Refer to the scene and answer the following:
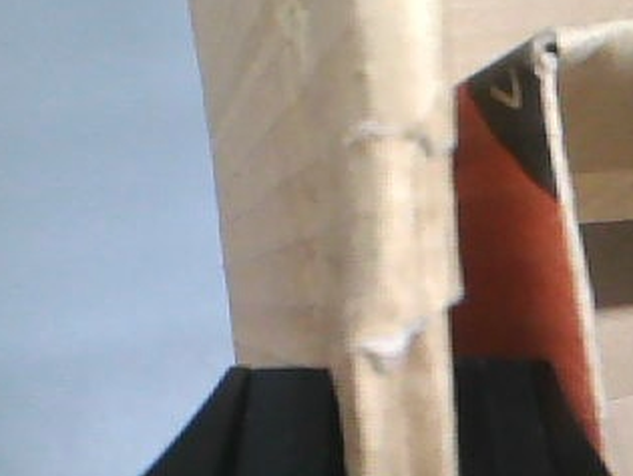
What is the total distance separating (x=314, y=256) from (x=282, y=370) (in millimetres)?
14

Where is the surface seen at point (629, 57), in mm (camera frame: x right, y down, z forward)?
(54, -31, 168)

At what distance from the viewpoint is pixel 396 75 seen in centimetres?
9.4

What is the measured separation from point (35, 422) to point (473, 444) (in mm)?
1452

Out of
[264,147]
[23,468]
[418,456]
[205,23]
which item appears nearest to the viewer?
[418,456]

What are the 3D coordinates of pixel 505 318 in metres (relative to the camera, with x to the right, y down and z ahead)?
(0.029, 0.012, 0.154)

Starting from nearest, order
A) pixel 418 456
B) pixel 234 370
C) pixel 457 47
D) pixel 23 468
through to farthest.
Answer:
1. pixel 418 456
2. pixel 234 370
3. pixel 457 47
4. pixel 23 468

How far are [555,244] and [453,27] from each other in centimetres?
19.1

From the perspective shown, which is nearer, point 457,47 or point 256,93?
point 256,93

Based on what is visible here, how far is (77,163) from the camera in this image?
5.417ft

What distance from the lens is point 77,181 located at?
5.391ft

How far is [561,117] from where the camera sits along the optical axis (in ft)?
0.589

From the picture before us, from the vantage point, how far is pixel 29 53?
1.714 m

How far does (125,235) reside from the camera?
1618 mm

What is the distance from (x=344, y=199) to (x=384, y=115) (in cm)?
1.1

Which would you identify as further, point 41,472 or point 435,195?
point 41,472

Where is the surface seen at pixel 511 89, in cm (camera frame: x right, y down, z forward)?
(3.2, -2.4, 16.1)

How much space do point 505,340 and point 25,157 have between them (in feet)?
5.157

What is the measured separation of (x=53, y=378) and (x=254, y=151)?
1.418 meters

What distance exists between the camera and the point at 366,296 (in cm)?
9.5

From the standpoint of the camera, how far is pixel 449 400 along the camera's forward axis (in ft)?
0.305

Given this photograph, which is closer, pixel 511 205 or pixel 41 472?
pixel 511 205

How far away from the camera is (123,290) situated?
5.190 feet
